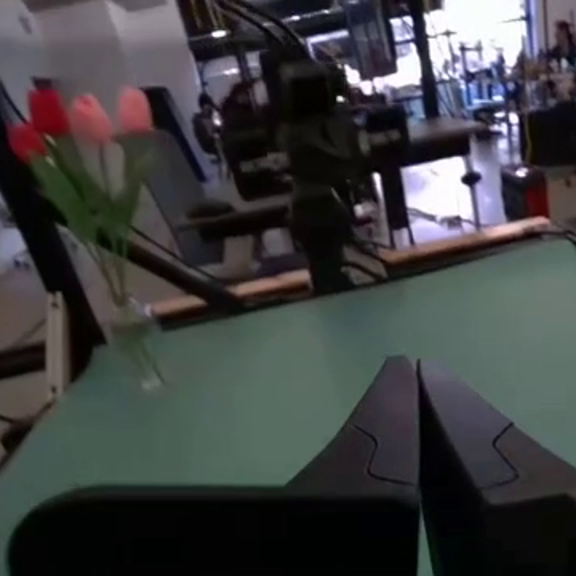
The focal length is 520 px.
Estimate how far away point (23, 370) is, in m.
0.75
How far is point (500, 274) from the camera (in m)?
0.72
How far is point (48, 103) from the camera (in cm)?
50.3
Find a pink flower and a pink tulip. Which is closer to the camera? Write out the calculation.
Pink flower: pixel (90, 119), depth ≈ 48.5 cm
Pink tulip: pixel (135, 111), depth ≈ 54.9 cm
Compare the depths: 48.5 < 54.9
Closer: pink flower
